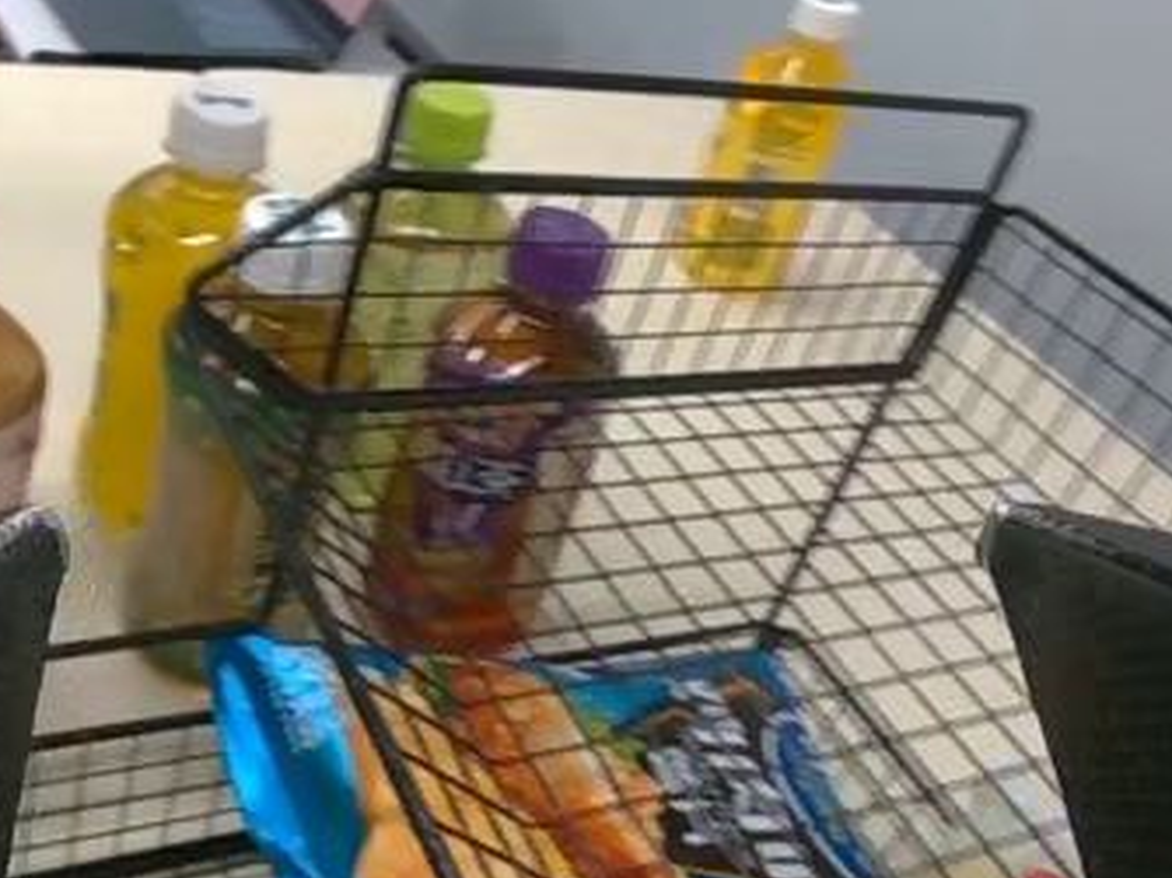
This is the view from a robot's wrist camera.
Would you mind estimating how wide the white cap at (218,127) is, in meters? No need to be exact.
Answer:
roughly 0.03m
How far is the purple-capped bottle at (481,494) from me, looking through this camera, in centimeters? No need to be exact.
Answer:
38cm.
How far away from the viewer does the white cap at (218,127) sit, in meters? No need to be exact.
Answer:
I'd estimate 0.38m.
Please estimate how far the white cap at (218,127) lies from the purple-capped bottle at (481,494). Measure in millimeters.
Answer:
It comes to 127mm.
